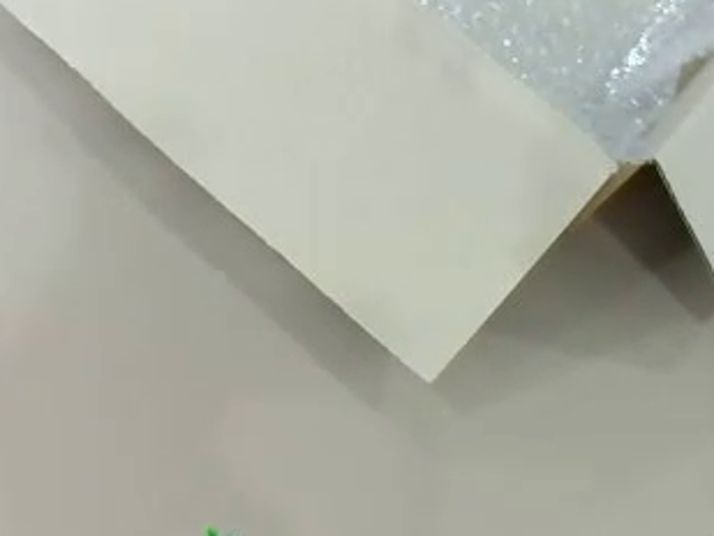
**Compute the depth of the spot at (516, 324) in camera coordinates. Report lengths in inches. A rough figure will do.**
16 in.

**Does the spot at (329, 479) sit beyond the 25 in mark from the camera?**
No.

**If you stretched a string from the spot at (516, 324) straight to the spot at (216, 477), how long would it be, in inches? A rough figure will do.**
6 in.

